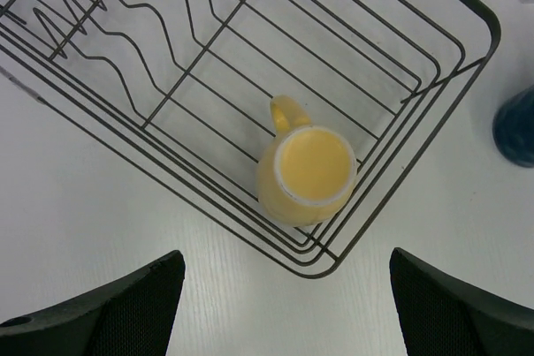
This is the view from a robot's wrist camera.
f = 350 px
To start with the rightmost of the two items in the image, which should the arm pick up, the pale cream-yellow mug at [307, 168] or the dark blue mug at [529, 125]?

the dark blue mug

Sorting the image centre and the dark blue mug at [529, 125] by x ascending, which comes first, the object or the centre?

the centre

